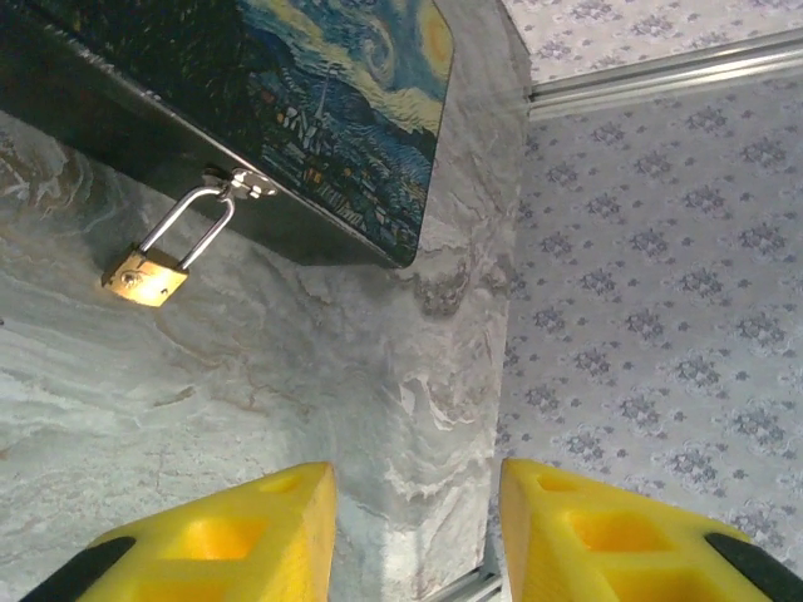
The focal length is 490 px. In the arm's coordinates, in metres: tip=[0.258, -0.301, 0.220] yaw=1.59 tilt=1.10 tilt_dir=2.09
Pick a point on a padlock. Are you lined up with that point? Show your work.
Padlock: at (143, 277)
Where the gripper would land if lowered vertically: left of the image
Error right in the image ≈ 0.055 m
Error up in the image ≈ 0.046 m
Image right, in the arm's axes = (cos(yaw), sin(yaw)) = (cos(1.59), sin(1.59)) = (-0.019, 1.000)
Image up, in the arm's axes = (-sin(yaw), cos(yaw)) = (-1.000, -0.019)
Move = error right * image right + error up * image up = 0.055 * (-0.019, 1.000) + 0.046 * (-1.000, -0.019) = (-0.047, 0.054) m
Goal = tip + move = (0.258, -0.301) + (-0.047, 0.054) = (0.211, -0.247) m
Distance to move = sqrt((-0.047)^2 + 0.054^2) = 0.072 m
Lined up (within 0.02 m)? 0.072 >= 0.02, so no
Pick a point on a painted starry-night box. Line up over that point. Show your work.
Painted starry-night box: at (329, 94)
Where the gripper would land if lowered vertically: left of the image
Error right in the image ≈ 0.106 m
Error up in the image ≈ 0.135 m
Image right, in the arm's axes = (cos(yaw), sin(yaw)) = (cos(1.59), sin(1.59)) = (-0.019, 1.000)
Image up, in the arm's axes = (-sin(yaw), cos(yaw)) = (-1.000, -0.019)
Move = error right * image right + error up * image up = 0.106 * (-0.019, 1.000) + 0.135 * (-1.000, -0.019) = (-0.137, 0.103) m
Goal = tip + move = (0.258, -0.301) + (-0.137, 0.103) = (0.121, -0.198) m
Distance to move = sqrt((-0.137)^2 + 0.103^2) = 0.171 m
Lined up before moving (within 0.02 m)? 0.171 >= 0.02, so no
